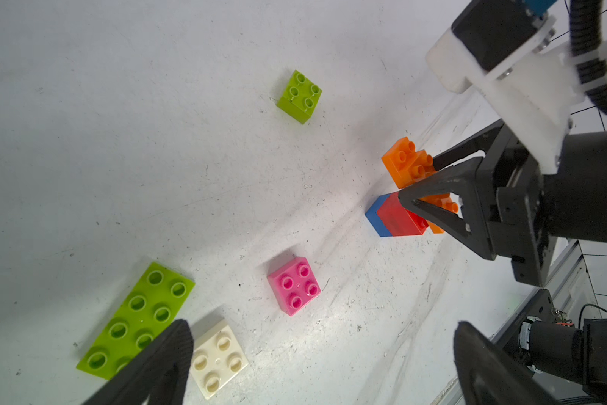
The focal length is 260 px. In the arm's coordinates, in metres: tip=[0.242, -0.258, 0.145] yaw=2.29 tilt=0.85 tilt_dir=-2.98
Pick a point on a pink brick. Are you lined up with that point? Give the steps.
Pink brick: at (293, 281)
Going straight down, the gripper lands at: (241, 289)
Gap right in the image ≈ 0.035 m
Gap up in the image ≈ 0.005 m
Image right, in the arm's axes = (cos(yaw), sin(yaw)) = (cos(2.29), sin(2.29)) = (-0.659, 0.752)
Image up, in the arm's axes = (-sin(yaw), cos(yaw)) = (-0.752, -0.659)
Move = gap right × image right + gap up × image up = 0.035 × (-0.659, 0.752) + 0.005 × (-0.752, -0.659) = (-0.027, 0.023) m
Goal = tip + move = (0.242, -0.258) + (-0.027, 0.023) = (0.215, -0.235) m
Length of the move = √((-0.027)² + 0.023²) = 0.035 m
Lined up (within 0.02 m)? 0.035 ≥ 0.02, so no
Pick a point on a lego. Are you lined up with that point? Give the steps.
Lego: at (149, 308)
Going straight down, the gripper lands at: (241, 289)
Gap right in the image ≈ -0.060 m
Gap up in the image ≈ -0.006 m
Image right, in the arm's axes = (cos(yaw), sin(yaw)) = (cos(2.29), sin(2.29)) = (-0.659, 0.752)
Image up, in the arm's axes = (-sin(yaw), cos(yaw)) = (-0.752, -0.659)
Move = gap right × image right + gap up × image up = -0.060 × (-0.659, 0.752) + (-0.006) × (-0.752, -0.659) = (0.044, -0.041) m
Goal = tip + move = (0.242, -0.258) + (0.044, -0.041) = (0.286, -0.299) m
Length of the move = √(0.044² + (-0.041)²) = 0.060 m
Lined up (within 0.02 m)? 0.060 ≥ 0.02, so no
